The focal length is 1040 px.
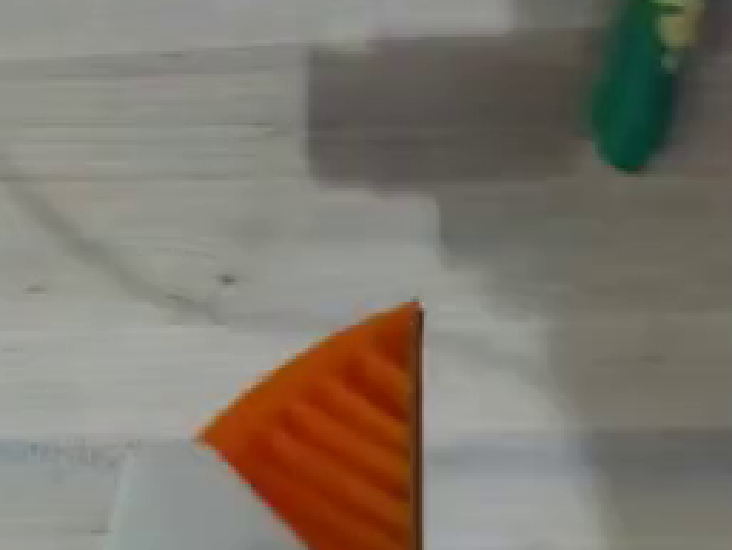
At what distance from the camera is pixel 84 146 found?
34.4 centimetres

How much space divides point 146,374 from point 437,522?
116 mm

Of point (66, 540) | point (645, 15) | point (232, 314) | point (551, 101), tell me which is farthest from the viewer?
point (66, 540)

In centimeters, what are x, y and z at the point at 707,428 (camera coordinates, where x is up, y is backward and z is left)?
(-5.2, -34.4, -11.6)

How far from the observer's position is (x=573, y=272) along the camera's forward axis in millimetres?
335

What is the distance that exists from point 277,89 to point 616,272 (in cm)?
12.2

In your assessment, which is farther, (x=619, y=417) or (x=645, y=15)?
(x=619, y=417)

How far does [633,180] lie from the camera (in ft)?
1.065

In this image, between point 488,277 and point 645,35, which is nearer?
point 645,35

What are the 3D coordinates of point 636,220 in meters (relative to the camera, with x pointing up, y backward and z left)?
(0.017, -0.328, -0.086)

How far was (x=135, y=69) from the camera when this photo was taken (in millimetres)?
335

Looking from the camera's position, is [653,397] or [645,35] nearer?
[645,35]

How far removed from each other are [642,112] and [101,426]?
21.4 centimetres

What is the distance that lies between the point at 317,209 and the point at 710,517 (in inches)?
6.81

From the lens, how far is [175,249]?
35.0 cm

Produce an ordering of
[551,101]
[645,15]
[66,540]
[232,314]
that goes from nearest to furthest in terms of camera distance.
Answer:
[645,15], [551,101], [232,314], [66,540]

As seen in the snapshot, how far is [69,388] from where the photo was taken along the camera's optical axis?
36.9cm

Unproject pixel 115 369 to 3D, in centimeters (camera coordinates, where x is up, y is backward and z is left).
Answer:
(-3.3, -36.5, 8.7)

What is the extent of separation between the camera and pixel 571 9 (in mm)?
314

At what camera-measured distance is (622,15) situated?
300mm

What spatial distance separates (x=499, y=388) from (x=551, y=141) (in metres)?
0.085

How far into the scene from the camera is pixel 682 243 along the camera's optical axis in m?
0.328

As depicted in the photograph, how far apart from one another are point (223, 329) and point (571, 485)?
133 mm
